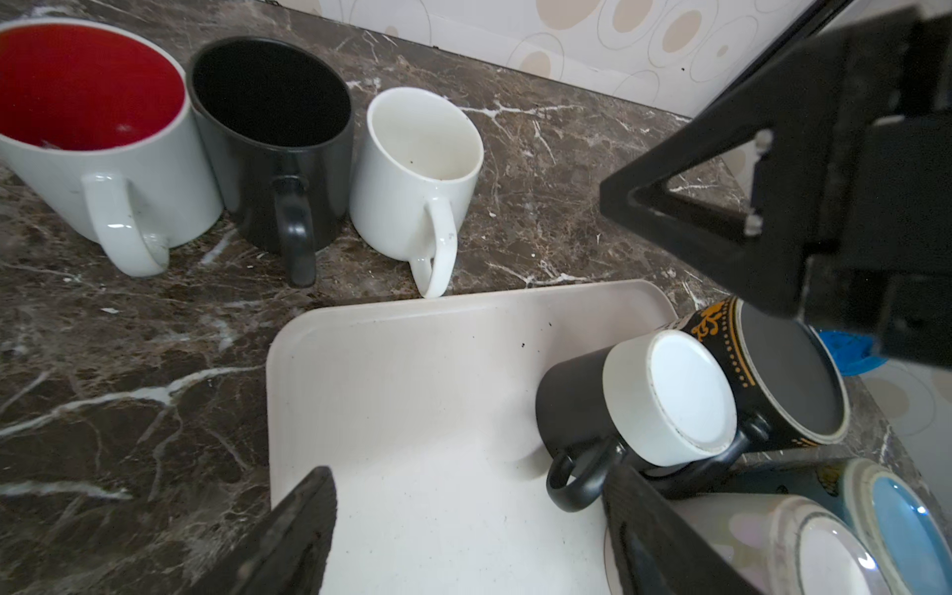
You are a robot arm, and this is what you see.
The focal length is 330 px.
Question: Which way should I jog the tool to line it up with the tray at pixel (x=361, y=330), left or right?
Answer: Left

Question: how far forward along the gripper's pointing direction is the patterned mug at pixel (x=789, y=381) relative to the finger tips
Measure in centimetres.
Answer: 10.8 cm

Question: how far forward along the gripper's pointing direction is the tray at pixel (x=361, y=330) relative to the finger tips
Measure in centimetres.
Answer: 14.2 cm

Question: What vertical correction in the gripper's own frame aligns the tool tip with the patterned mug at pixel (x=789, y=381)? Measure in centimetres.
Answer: Down by 5.5 cm

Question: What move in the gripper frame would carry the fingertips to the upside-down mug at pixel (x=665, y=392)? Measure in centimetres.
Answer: Right by 11.0 cm, down by 3.9 cm, forward by 8.2 cm

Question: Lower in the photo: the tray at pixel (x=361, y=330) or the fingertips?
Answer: The fingertips

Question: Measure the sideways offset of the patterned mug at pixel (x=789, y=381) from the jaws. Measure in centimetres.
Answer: Right by 21.0 cm

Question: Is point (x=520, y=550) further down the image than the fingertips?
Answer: Yes

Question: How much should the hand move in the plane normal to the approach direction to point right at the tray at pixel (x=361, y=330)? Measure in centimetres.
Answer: Left by 7.7 cm, down by 3.8 cm

